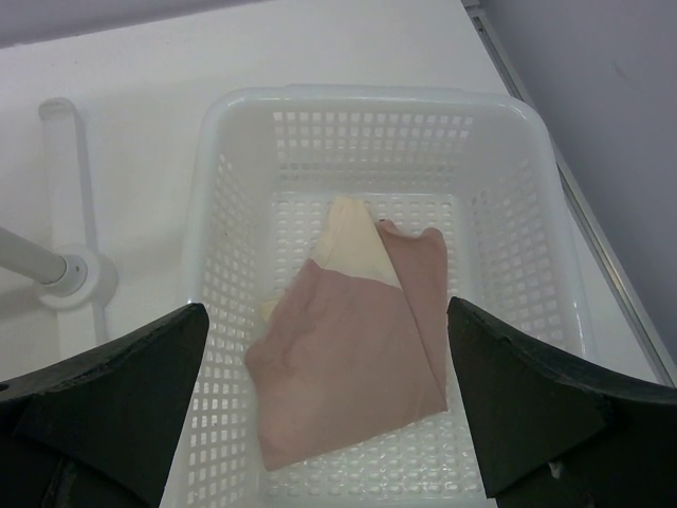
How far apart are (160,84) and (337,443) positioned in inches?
15.62

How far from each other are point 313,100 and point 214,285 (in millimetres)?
159

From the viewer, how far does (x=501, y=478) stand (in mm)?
101

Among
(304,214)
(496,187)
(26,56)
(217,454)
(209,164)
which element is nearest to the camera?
(217,454)

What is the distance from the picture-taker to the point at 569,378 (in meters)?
0.078

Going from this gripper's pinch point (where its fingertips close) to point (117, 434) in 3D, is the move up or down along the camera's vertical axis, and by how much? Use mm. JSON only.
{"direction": "down", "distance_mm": 19}

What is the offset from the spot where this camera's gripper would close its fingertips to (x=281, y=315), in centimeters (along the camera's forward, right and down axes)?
(19.6, -4.3, 2.9)

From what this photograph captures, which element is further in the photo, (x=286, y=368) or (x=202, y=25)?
(x=202, y=25)

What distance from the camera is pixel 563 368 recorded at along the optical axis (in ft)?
0.276

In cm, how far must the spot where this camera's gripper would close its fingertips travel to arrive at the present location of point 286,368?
19.8

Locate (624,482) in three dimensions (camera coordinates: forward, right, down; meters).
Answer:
(0.061, 0.042, 0.033)

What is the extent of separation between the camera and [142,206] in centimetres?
39.4

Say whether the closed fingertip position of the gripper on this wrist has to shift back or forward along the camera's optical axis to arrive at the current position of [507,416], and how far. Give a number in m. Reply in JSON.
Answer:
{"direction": "back", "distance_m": 0.052}

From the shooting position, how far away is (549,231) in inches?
11.85

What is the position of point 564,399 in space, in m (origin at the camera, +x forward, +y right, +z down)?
(0.072, 0.039, 0.025)

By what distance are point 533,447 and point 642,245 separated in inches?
16.36

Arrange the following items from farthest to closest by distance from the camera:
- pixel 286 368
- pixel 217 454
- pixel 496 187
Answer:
pixel 496 187
pixel 286 368
pixel 217 454

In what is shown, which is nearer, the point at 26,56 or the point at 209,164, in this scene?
the point at 209,164

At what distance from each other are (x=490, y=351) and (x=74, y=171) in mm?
415

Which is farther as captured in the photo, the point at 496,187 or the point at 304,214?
the point at 304,214

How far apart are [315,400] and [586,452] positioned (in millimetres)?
279

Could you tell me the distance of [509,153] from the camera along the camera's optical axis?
1.117 ft

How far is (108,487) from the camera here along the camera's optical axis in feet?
0.283

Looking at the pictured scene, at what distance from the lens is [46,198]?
391 mm

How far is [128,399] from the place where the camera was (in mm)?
94

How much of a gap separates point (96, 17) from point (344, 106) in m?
0.332

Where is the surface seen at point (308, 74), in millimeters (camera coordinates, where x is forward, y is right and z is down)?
(455, -35, -199)
